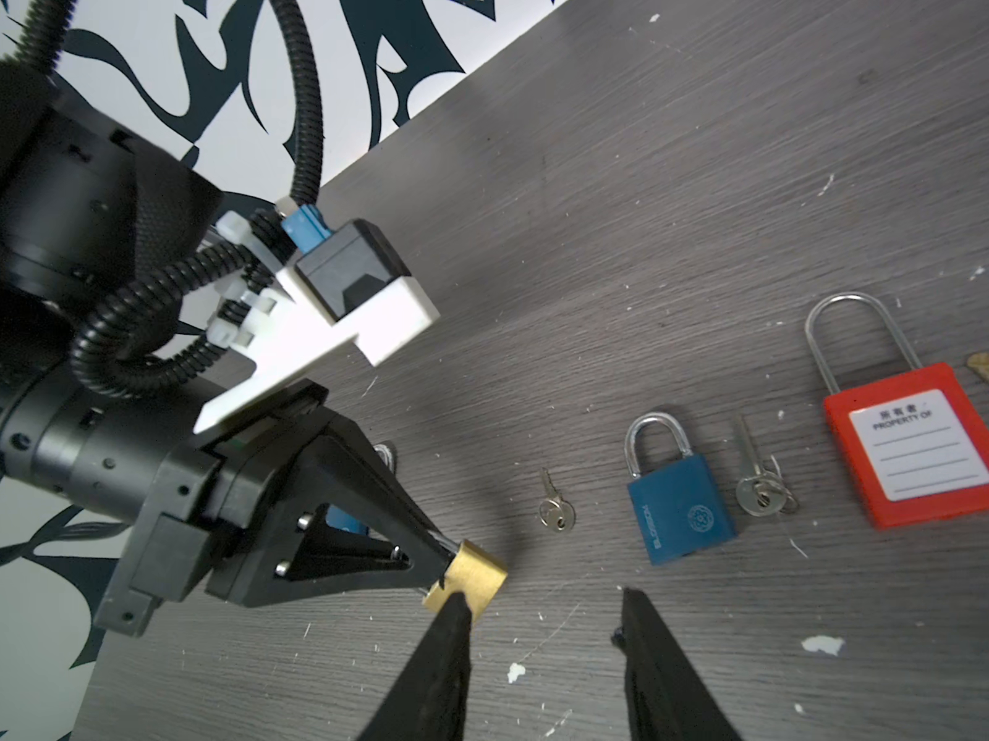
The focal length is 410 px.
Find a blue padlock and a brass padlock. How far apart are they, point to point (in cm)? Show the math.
Blue padlock: pixel (680, 507), depth ≈ 17.7 cm
Brass padlock: pixel (472, 575), depth ≈ 19.6 cm
Offset in the image plane ≈ 9.9 cm
Depth offset = 19.6 - 17.7 = 1.9 cm
Straight-line distance = √(offset in the image plane² + depth offset²) = √(9.9² + 1.9²) = 10.1 cm
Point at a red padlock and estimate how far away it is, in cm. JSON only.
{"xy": [925, 442], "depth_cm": 13.7}
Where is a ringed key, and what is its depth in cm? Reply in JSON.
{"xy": [758, 488], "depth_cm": 17.4}
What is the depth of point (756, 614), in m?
0.16
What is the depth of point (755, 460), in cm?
17.9
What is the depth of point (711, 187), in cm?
24.2
